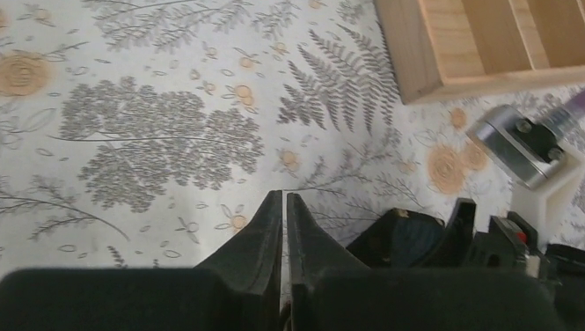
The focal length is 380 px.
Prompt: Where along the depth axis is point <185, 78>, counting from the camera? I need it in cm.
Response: 26.6

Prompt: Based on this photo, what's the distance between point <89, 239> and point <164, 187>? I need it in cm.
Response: 5.3

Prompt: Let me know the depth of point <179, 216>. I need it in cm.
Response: 24.8

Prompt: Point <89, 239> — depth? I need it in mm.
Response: 226

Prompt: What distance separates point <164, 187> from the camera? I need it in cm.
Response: 24.8

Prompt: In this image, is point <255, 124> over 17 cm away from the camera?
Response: Yes.

